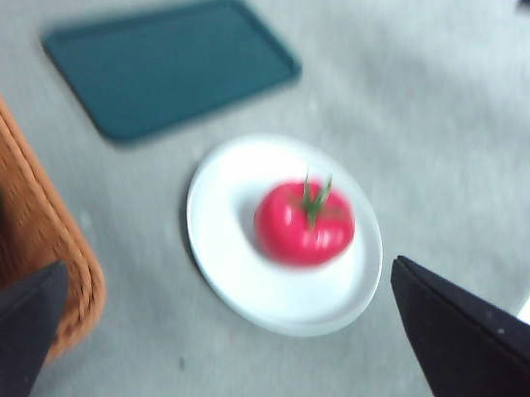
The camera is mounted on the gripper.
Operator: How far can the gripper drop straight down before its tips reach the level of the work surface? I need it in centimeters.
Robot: 23.5cm.
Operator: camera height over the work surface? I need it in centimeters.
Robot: 34.7cm.
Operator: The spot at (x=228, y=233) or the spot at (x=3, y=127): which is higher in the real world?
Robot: The spot at (x=3, y=127).
